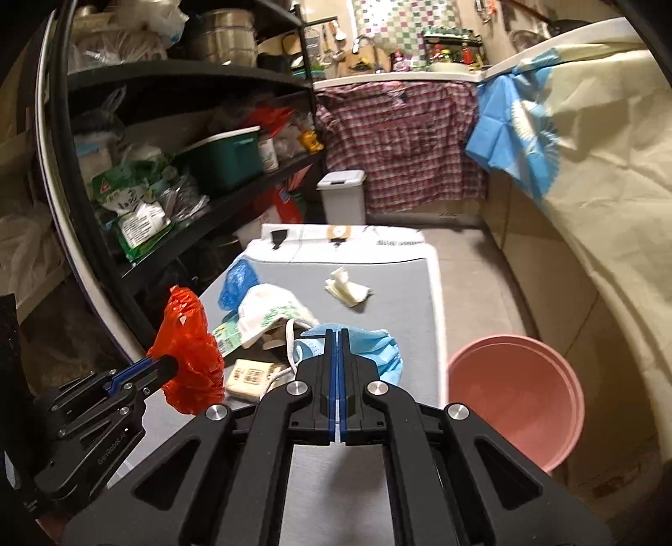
Point to the pleated blue mask. Don't guess: give 'null' if it isn't shown. column 374, row 342
42 millimetres: is point column 458, row 406 farther than that from the camera? Yep.
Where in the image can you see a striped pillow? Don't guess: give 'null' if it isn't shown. null
Locate the pink bucket with one point. Don't guess: give 'null' if it isn't shown. column 521, row 391
Any table in view? Yep.
